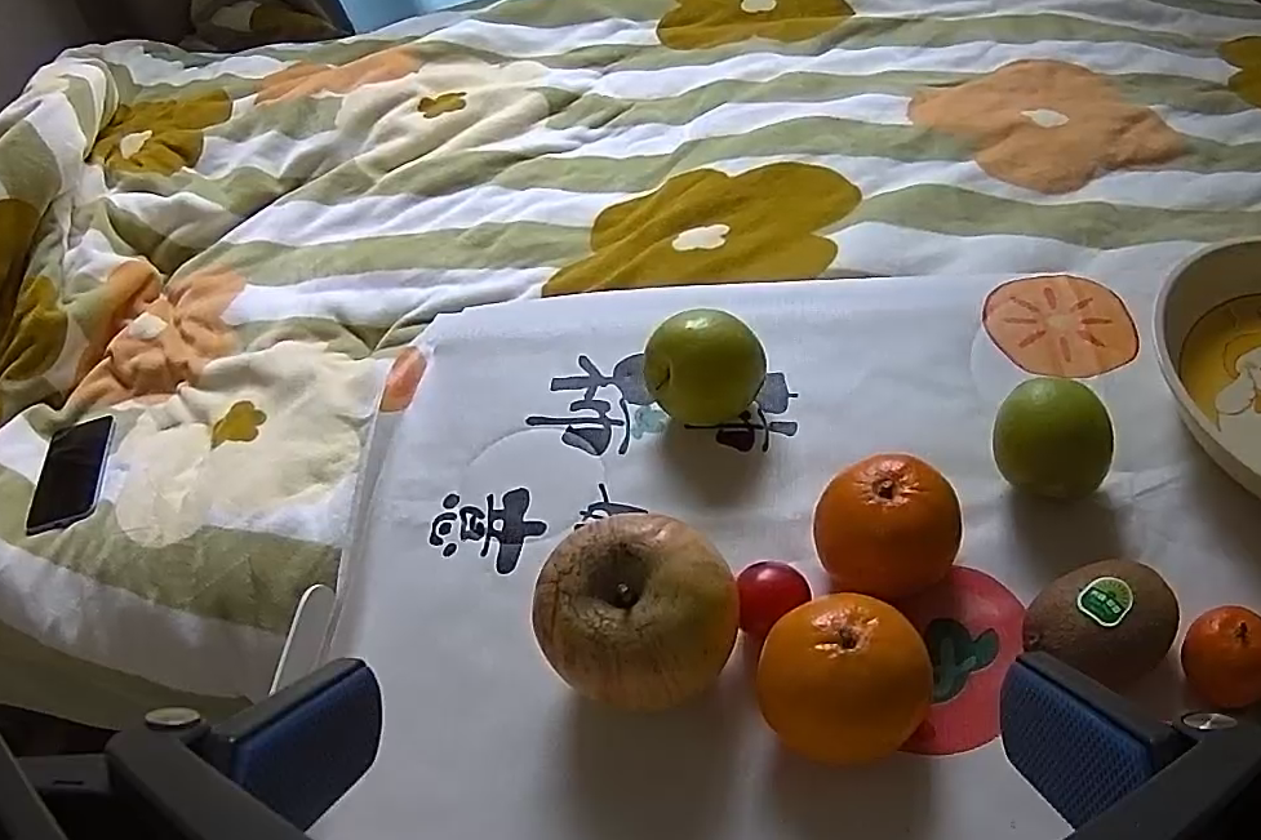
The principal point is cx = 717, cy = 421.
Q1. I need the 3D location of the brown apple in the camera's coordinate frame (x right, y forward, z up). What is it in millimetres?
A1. (-17, 324, -57)

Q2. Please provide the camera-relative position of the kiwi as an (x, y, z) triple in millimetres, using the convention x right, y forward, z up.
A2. (149, 315, -59)

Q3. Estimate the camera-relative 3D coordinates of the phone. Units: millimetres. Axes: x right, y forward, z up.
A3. (-586, 779, -21)

